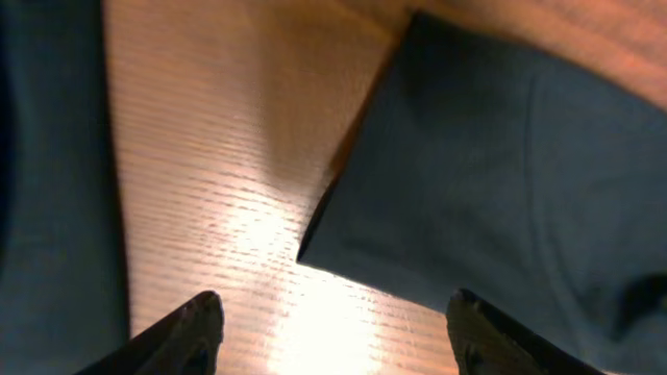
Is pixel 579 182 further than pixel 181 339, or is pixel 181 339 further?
pixel 579 182

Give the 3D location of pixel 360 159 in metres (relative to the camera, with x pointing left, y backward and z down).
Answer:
(-0.011, -0.157, -0.013)

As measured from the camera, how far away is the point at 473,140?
0.516ft

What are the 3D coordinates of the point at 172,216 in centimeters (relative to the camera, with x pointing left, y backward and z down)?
(7.8, -16.0, 1.3)

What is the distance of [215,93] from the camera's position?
5.75 inches

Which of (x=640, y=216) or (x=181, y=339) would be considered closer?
(x=181, y=339)

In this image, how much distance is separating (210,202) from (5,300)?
10.3cm

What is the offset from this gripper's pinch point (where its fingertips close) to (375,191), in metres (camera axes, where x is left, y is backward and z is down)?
(-0.020, -0.066, -0.032)

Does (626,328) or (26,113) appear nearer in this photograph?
(26,113)

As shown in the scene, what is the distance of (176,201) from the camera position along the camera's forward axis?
158 millimetres

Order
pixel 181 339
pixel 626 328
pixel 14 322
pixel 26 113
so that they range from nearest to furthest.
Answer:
pixel 181 339 < pixel 26 113 < pixel 14 322 < pixel 626 328

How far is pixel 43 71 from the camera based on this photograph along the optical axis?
132mm

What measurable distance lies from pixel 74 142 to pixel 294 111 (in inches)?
3.68

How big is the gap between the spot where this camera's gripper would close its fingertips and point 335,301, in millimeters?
85

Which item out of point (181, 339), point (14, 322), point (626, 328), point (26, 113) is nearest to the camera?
point (181, 339)

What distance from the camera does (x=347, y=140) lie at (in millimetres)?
154

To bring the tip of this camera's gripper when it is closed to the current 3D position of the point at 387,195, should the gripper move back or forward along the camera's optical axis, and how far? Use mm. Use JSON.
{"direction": "forward", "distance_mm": 67}

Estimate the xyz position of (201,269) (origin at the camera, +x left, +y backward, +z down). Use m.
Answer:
(0.067, -0.168, 0.040)

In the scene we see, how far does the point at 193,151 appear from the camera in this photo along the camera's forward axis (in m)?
0.152

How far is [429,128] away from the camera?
0.155 m

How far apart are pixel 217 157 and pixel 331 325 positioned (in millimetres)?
105

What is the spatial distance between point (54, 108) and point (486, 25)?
0.601 feet

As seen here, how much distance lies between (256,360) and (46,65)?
0.168 m

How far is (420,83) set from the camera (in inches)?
5.88

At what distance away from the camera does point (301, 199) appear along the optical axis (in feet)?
0.528

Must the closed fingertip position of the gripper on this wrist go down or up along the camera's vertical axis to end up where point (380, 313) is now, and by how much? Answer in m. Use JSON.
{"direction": "down", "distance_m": 0.033}

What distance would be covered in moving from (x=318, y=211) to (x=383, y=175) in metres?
0.035
